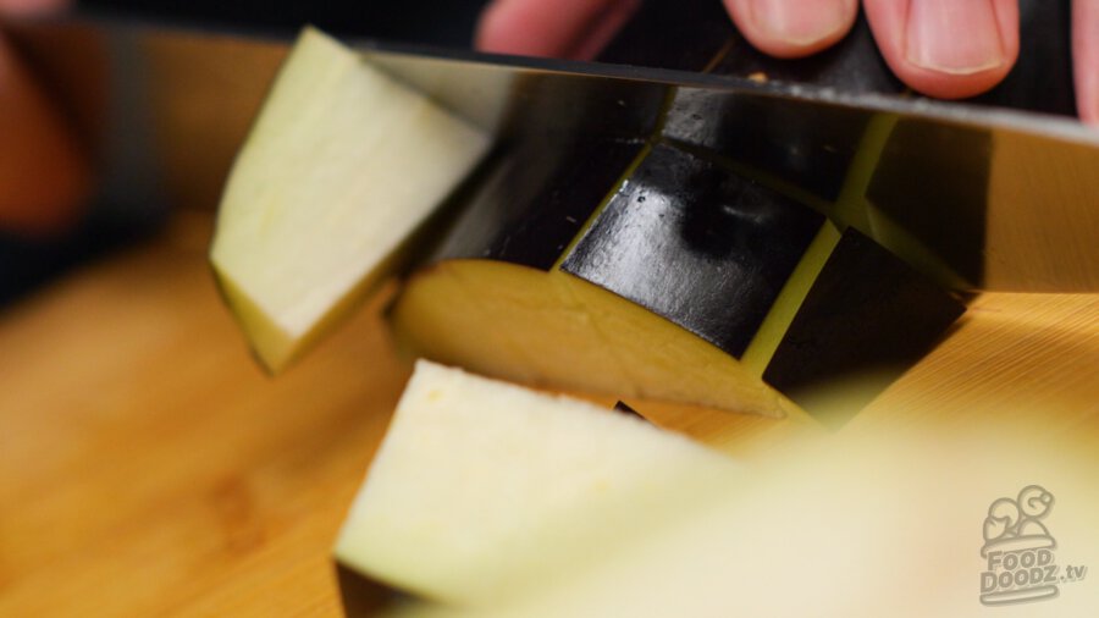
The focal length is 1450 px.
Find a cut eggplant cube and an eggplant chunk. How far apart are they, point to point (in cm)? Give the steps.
Cut eggplant cube: at (696, 246), depth ≈ 16.4 cm
Eggplant chunk: at (668, 294), depth ≈ 16.3 cm
Difference across the image ≈ 0.6 cm
Depth difference = 16.4 − 16.3 = 0.1 cm
Total distance = √(difference across the image² + depth difference²) = √(0.6² + 0.1²) = 0.6 cm
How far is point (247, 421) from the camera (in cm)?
21.0
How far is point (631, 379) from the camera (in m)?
0.179
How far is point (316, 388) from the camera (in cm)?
21.3
